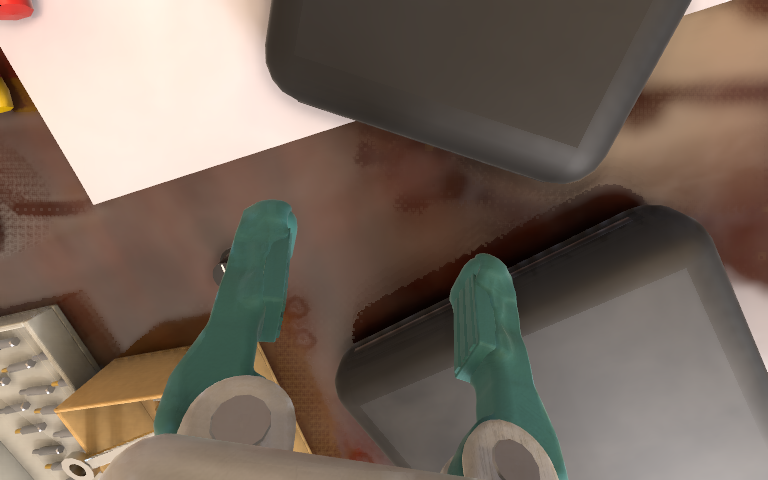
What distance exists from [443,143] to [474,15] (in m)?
0.046

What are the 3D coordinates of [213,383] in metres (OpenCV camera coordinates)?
(-0.031, 0.026, 0.065)

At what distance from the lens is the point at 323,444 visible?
0.275 m

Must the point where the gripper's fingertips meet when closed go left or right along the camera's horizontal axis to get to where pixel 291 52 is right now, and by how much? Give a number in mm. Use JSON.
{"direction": "left", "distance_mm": 34}

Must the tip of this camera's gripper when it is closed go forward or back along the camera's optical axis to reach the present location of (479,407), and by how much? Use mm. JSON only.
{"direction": "back", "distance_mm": 34}

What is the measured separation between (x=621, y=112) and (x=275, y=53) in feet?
0.438

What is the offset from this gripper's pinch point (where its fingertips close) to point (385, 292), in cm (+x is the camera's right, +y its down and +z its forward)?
(0.3, 2.7, 9.5)

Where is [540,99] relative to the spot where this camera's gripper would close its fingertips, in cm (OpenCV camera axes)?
(5.9, -5.7, 0.9)

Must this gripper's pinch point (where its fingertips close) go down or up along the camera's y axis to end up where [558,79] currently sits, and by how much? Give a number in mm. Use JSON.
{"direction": "up", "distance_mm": 63}

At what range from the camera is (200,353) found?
68 millimetres

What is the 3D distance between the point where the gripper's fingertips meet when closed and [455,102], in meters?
0.066

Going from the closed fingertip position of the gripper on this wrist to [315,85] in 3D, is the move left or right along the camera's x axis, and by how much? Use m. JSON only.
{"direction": "left", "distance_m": 0.025}

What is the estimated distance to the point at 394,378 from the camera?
7.31 inches

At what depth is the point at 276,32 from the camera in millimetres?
137

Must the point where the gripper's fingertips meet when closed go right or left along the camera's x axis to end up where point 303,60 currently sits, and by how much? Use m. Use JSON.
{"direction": "left", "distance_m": 0.029}

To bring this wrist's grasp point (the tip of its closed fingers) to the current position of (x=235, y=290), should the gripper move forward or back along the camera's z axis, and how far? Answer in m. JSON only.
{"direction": "back", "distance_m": 0.040}

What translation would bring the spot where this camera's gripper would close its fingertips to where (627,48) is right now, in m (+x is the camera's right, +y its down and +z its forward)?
(0.085, -0.071, 0.000)

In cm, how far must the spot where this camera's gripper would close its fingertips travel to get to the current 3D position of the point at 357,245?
8.6

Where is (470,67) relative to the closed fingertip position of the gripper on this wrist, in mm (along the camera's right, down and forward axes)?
(33, -68, 8)

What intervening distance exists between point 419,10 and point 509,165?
68 mm
